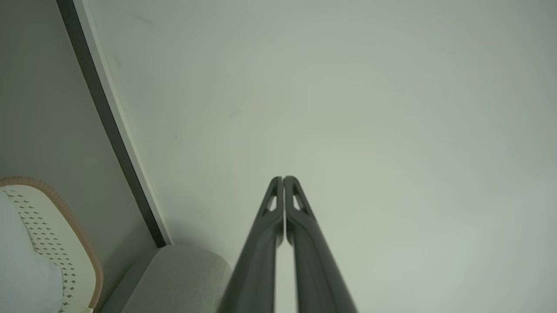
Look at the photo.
Point (416, 39) is at a depth of 457 mm.
The distance from point (416, 39) to point (481, 237) is 782 mm.
The distance from the camera to point (374, 20) is 442 mm.
The camera sees point (238, 227) at a depth of 775 mm.
Point (481, 237) sits deeper in the scene than point (428, 89), by 254 mm.
